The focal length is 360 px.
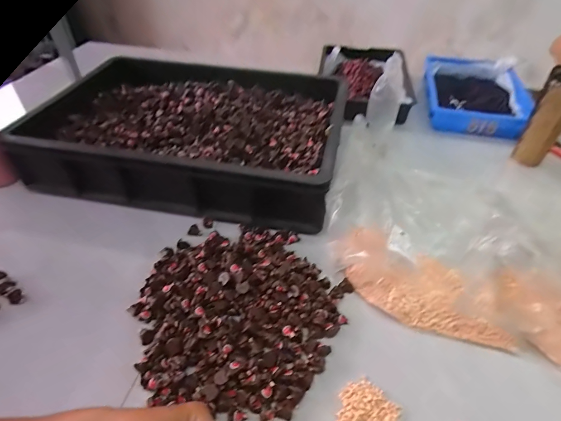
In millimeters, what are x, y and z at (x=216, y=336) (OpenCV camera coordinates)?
(-83, 164, 459)

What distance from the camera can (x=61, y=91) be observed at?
0.85 metres

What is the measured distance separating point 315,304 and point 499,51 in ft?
6.78

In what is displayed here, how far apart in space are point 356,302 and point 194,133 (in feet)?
1.50

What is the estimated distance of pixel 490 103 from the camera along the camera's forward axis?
948 mm

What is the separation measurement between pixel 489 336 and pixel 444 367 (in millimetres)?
74

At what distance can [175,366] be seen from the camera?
1.450 ft

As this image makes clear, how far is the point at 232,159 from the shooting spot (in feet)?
2.17

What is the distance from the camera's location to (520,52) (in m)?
1.91

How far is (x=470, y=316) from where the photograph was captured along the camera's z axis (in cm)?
47.8

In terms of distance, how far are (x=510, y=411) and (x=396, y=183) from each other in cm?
39.7

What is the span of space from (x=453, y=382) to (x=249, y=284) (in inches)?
11.86

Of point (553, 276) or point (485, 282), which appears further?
point (485, 282)

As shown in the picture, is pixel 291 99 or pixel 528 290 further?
pixel 291 99

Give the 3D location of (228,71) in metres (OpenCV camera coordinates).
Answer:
(-0.113, -0.304, 0.791)

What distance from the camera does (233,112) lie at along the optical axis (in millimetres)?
741

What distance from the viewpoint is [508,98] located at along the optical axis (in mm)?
936

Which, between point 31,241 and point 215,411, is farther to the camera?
point 31,241

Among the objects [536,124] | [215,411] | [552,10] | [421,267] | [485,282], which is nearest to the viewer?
[215,411]

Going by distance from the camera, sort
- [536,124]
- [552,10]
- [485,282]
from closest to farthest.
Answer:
[485,282] < [536,124] < [552,10]

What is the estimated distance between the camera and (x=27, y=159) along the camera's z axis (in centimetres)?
66.1

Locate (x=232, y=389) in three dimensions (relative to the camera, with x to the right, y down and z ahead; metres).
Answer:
(-0.056, 0.213, 0.419)

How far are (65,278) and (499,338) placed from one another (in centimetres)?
81.1
